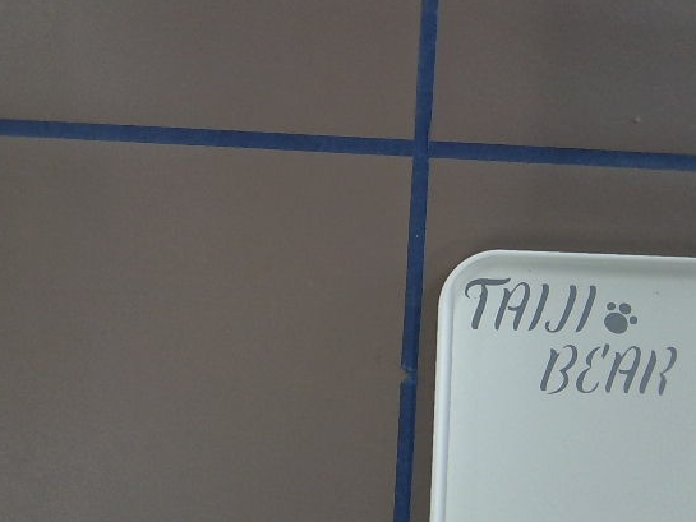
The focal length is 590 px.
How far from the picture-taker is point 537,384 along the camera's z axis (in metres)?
0.360

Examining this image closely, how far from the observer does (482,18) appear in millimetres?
354

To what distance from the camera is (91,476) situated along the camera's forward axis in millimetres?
356

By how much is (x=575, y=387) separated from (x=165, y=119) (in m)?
0.293

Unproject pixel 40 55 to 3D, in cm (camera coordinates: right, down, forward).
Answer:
(-18.2, -12.2, 34.7)

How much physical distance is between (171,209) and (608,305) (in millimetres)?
267

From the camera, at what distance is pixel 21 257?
35.1cm

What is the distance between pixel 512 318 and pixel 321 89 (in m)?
0.178

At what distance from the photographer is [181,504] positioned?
14.08 inches

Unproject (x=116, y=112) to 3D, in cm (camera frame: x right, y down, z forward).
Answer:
(-13.7, -8.8, 34.9)

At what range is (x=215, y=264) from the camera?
354mm

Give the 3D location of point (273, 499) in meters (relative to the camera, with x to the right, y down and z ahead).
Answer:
(-0.045, 0.145, 0.359)

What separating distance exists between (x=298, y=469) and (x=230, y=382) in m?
0.067

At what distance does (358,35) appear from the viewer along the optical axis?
0.352m

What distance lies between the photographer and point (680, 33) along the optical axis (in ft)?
1.171

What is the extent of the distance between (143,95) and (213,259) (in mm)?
106

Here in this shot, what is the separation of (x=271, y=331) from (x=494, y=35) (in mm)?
221

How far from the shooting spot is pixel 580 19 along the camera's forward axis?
0.355m
